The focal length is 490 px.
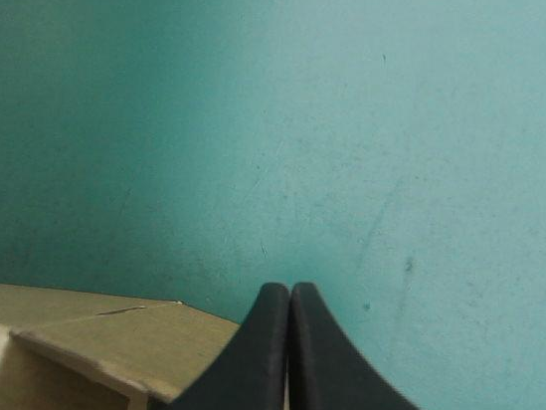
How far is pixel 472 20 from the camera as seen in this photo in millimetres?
332

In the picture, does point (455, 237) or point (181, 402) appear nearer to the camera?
point (181, 402)

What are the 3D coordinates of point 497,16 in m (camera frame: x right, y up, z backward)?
(0.154, 0.129, -0.332)

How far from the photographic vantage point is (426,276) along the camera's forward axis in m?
0.31

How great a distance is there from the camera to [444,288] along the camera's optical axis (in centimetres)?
31.1

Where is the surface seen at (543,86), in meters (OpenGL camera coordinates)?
(0.180, 0.079, -0.324)

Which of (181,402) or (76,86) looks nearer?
(181,402)

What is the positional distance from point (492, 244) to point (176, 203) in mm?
206

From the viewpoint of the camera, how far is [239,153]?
329mm

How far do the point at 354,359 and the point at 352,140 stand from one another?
0.830 feet

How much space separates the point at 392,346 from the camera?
0.31m

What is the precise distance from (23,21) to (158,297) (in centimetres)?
21.7

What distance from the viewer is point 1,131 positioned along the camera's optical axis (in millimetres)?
342

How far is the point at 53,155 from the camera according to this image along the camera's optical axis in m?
0.34

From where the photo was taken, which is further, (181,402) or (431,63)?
(431,63)

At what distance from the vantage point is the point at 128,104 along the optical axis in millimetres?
338

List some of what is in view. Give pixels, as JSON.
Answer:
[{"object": "box", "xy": [87, 351]}]
